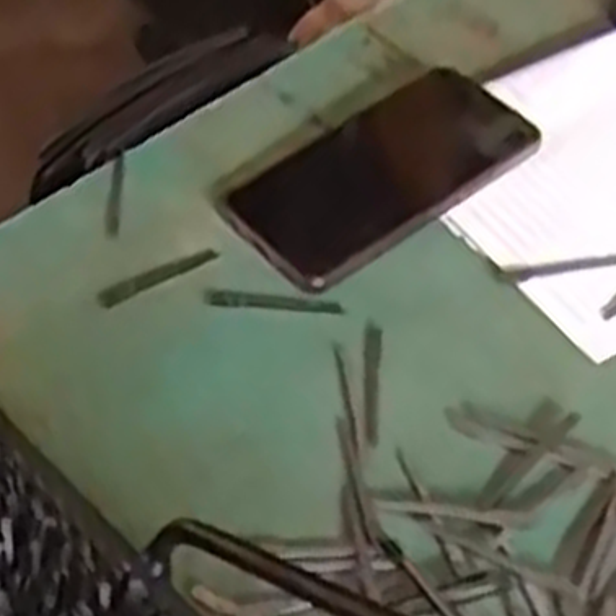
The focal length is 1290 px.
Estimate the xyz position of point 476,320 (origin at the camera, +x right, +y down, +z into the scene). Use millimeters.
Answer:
(79, 6, 619)

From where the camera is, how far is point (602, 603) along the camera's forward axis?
0.524 meters

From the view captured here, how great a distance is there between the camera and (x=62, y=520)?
0.442m

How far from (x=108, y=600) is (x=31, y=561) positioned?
28 mm

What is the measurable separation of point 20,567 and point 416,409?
22.1cm

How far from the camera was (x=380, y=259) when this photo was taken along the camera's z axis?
0.638 m

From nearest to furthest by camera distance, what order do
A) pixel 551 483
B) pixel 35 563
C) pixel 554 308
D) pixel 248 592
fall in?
1. pixel 35 563
2. pixel 248 592
3. pixel 551 483
4. pixel 554 308

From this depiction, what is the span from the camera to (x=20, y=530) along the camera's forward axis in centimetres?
43.1

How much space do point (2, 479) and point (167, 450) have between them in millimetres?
124

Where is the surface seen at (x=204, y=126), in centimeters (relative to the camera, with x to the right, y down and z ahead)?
(-5.6, -9.8, 69.1)

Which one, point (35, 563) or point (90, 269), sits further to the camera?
point (90, 269)

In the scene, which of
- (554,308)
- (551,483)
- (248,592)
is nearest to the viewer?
(248,592)

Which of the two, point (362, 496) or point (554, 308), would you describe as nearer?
point (362, 496)

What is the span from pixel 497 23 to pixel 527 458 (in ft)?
1.073

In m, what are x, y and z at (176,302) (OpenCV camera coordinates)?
(-0.063, -0.003, 0.615)

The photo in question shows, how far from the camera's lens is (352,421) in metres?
0.577

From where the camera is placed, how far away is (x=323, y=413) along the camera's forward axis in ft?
1.892

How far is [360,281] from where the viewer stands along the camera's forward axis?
0.628 m

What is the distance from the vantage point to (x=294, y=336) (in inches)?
23.84

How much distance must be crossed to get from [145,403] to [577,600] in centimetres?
19.8

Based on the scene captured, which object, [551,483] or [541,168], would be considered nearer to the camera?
[551,483]

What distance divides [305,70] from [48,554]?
38.5cm

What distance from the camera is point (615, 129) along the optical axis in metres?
0.707
